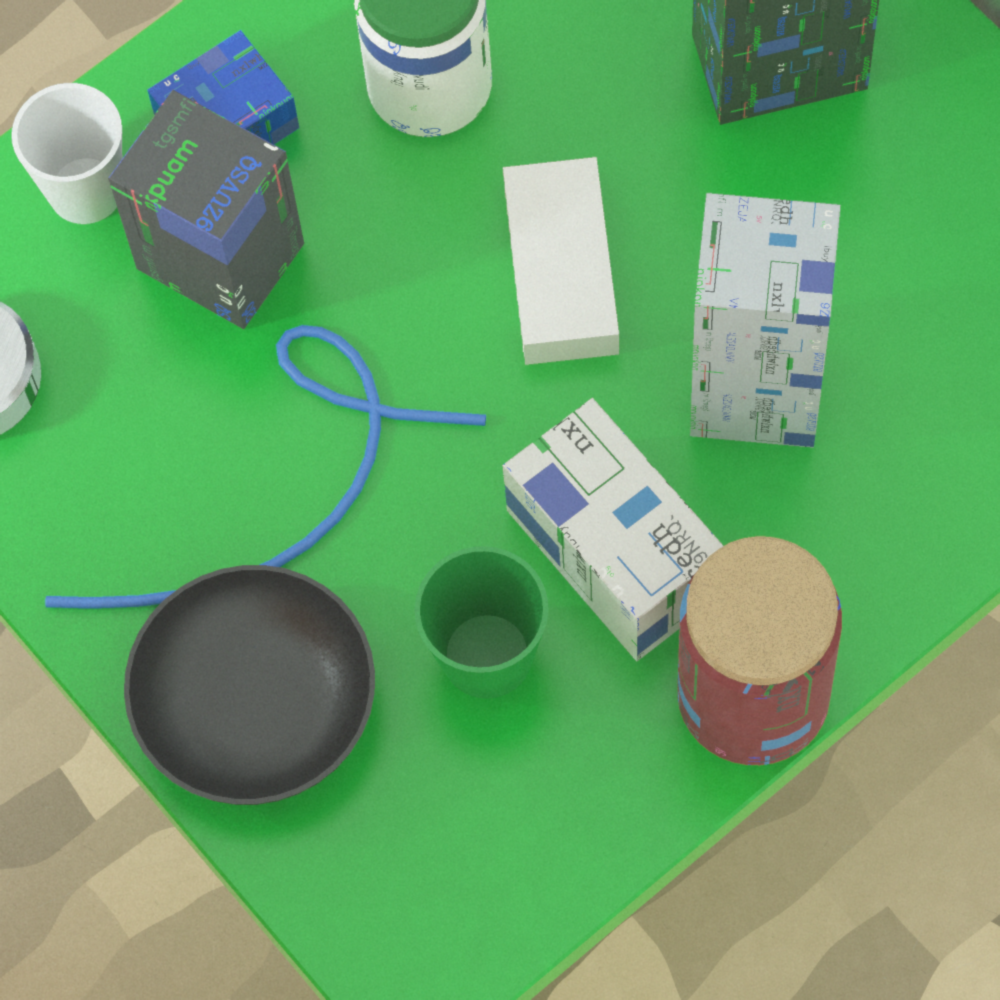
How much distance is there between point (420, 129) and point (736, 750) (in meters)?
0.440

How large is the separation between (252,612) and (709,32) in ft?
1.445

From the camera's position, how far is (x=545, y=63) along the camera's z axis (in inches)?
85.00

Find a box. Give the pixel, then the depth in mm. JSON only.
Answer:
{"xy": [609, 525], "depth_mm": 1969}

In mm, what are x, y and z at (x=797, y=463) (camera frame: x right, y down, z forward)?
(175, -21, 2057)

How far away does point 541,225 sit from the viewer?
6.844ft

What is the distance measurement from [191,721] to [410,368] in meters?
0.253

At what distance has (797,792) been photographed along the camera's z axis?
2.680 m

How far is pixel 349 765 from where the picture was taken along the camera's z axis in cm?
199.9

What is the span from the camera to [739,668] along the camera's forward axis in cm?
185.1

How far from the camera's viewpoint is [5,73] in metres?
2.932

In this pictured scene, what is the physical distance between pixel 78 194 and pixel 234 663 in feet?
0.978

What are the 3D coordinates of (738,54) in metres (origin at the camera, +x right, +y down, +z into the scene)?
(0.140, -0.262, 2.060)

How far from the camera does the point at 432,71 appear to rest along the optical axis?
6.762 feet

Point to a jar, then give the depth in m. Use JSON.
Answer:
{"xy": [757, 650], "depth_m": 1.854}

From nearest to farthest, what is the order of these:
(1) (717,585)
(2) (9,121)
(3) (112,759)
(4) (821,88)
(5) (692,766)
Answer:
(1) (717,585) < (5) (692,766) < (4) (821,88) < (3) (112,759) < (2) (9,121)

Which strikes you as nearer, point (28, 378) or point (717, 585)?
point (717, 585)

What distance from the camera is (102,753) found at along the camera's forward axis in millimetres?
2712

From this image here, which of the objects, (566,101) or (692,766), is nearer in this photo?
(692,766)
